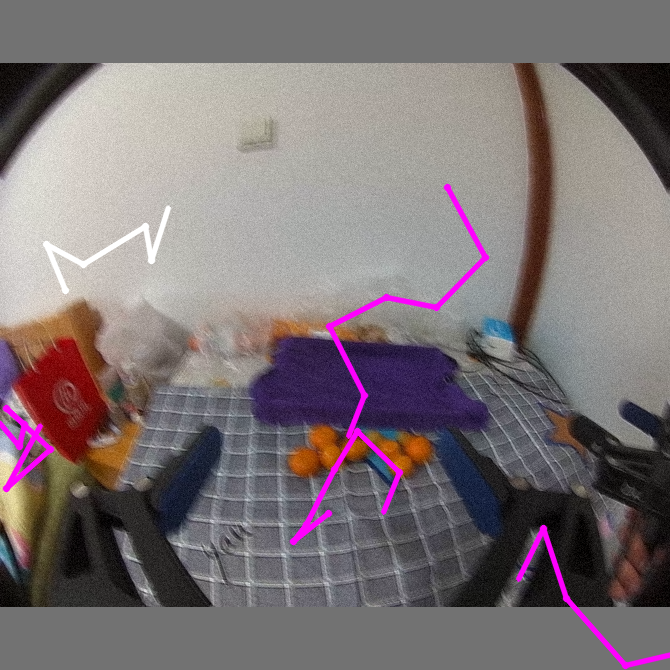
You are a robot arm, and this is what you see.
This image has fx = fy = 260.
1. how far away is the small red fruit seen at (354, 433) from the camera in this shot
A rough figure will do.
360 millimeters.
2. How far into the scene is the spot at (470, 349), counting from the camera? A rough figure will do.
605 millimeters.
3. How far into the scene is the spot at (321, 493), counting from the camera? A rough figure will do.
293 millimeters.
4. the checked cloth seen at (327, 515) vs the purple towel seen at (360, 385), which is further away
The purple towel.
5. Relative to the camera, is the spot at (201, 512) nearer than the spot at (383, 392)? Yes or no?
Yes.
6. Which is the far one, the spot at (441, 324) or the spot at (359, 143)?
The spot at (441, 324).
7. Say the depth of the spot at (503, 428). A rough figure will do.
371 millimeters.
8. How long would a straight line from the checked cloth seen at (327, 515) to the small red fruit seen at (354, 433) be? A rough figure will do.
129 millimeters.
